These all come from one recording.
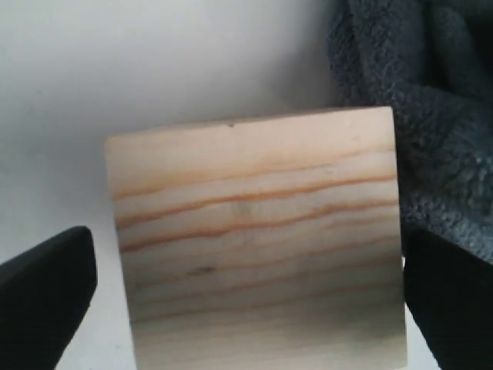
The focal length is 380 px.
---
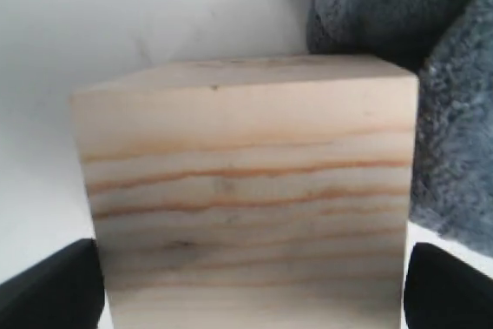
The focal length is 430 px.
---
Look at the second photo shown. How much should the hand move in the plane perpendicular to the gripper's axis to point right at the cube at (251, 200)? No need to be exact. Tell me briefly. 0 centimeters to the left and 3 centimeters up, roughly.
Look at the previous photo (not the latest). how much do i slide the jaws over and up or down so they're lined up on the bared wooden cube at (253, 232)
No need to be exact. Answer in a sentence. The offset is 0 centimeters to the right and 2 centimeters up.
